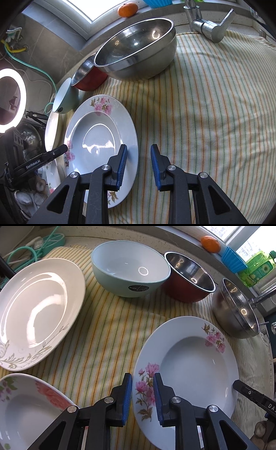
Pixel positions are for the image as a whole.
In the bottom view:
What depth does the camera see the big rose at (54, 396) at?
Options: 0.043 meters | 0.089 meters
Answer: 0.089 meters
The spot at pixel (58, 395) or the striped cloth at (104, 336), farther from camera?
Options: the striped cloth at (104, 336) | the spot at pixel (58, 395)
Answer: the striped cloth at (104, 336)
Of the light blue bowl at (131, 270) and the blue cup at (232, 262), is the latter farther from the camera?
Options: No | Yes
Answer: Yes
Report the depth value at the spot at pixel (83, 298).
Options: 0.031 meters | 0.128 meters | 0.050 meters | 0.080 meters
Answer: 0.128 meters
Range to the spot at pixel (212, 338)?
Options: 0.106 meters | 0.175 meters
Answer: 0.175 meters
